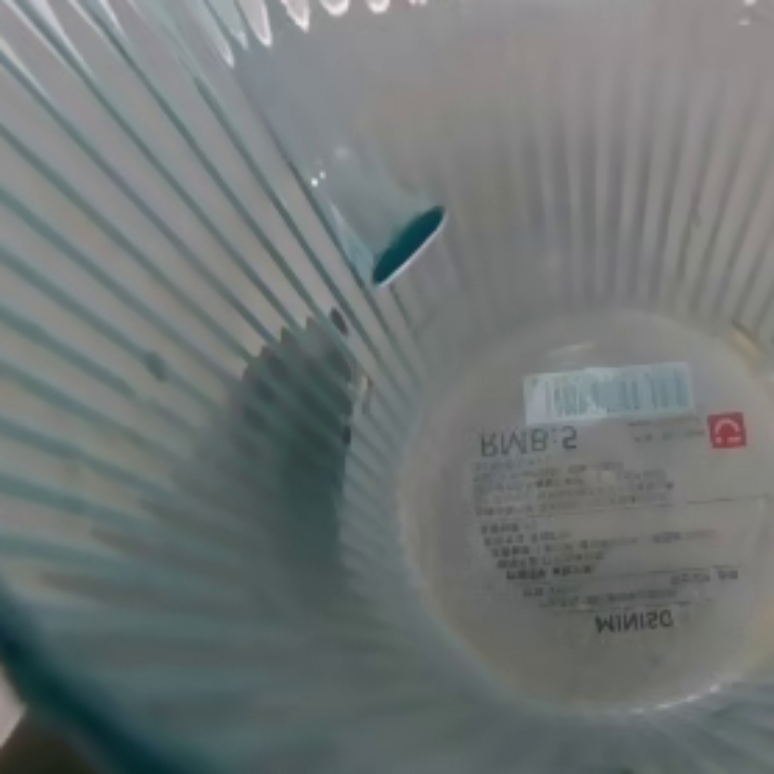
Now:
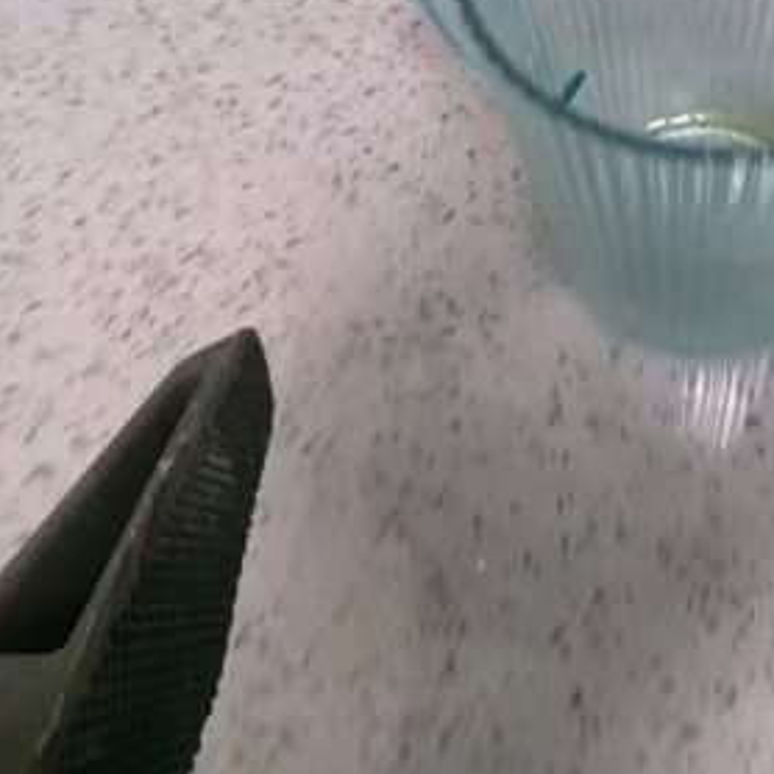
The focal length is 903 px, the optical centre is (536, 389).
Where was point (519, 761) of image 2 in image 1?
out of view
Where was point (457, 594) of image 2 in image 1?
out of view
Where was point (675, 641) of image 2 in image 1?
out of view
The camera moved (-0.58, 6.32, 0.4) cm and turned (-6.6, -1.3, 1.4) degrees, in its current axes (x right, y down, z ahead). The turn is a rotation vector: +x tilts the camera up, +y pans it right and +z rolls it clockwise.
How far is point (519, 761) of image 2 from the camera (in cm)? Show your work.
Same point in image 1: out of view, so can't triangulate
Depth ≈ 20.0 cm
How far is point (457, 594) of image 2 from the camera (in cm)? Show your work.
Same point in image 1: out of view, so can't triangulate
Depth ≈ 21.3 cm
